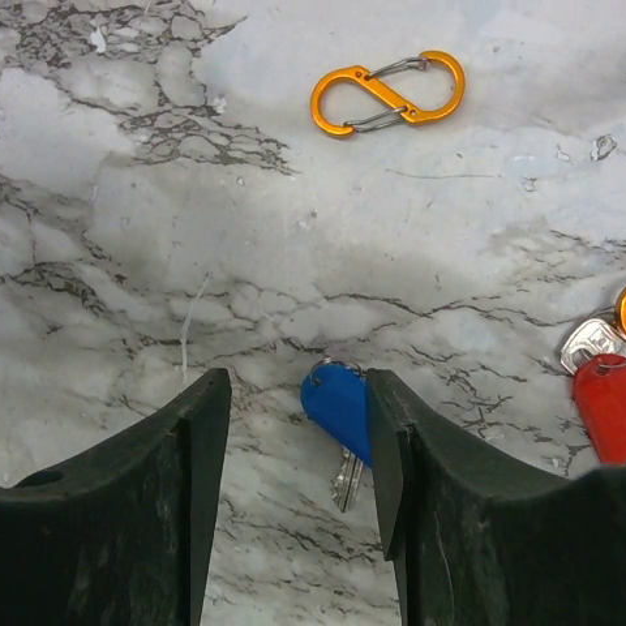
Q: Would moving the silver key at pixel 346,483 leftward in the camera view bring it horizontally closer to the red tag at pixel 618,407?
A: No.
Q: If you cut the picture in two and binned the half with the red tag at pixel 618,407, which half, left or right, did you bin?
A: Right.
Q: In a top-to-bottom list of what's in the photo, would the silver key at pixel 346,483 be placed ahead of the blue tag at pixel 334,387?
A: No.
